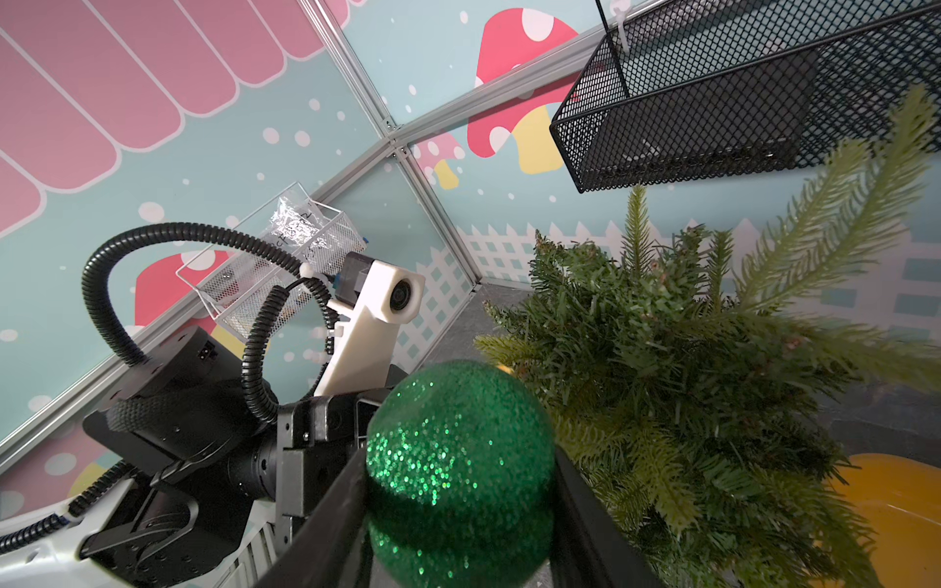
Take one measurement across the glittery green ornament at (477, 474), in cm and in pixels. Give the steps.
Actual size: about 4.4 cm
Edges: (369, 474), (553, 474)
Size in the image = 553 - 369 = 184 px
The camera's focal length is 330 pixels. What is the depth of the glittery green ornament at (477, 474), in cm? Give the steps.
Depth = focal length * actual size / size in the image = 330 * 4.4 / 184 = 7.9 cm
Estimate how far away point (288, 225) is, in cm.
59.7
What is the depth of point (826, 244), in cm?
15.0
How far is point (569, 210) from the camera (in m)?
0.618
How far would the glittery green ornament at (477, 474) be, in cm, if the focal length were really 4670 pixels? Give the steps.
Depth = focal length * actual size / size in the image = 4670 * 4.4 / 184 = 111.7 cm
